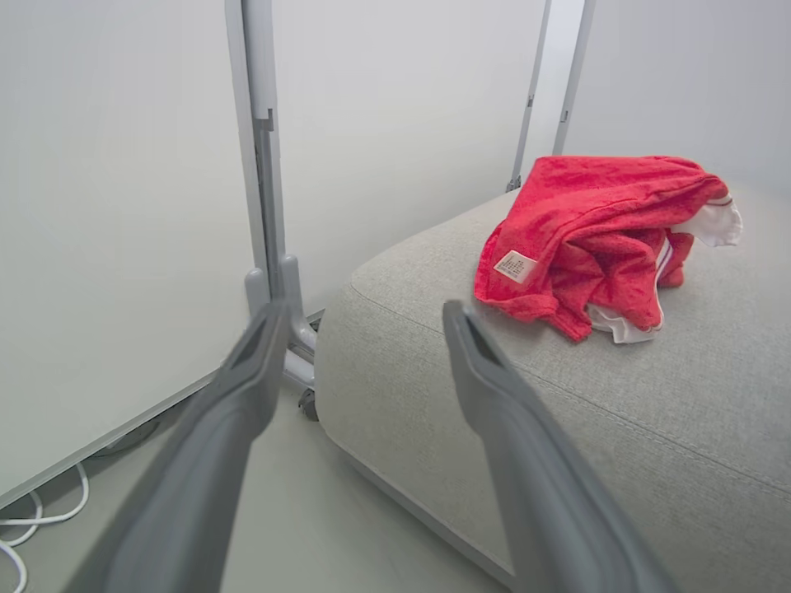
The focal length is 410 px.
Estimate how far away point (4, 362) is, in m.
0.457
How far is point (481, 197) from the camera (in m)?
1.350
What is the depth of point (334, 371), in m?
0.495
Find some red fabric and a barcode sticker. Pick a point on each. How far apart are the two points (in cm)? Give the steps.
Red fabric: at (599, 204), depth ≈ 34.2 cm
Barcode sticker: at (515, 266), depth ≈ 35.9 cm
Offset across the image ≈ 8.4 cm
Depth offset = 35.9 − 34.2 = 1.7 cm
Total distance = √(offset across the image² + depth offset²) = √(8.4² + 1.7²) = 8.6 cm
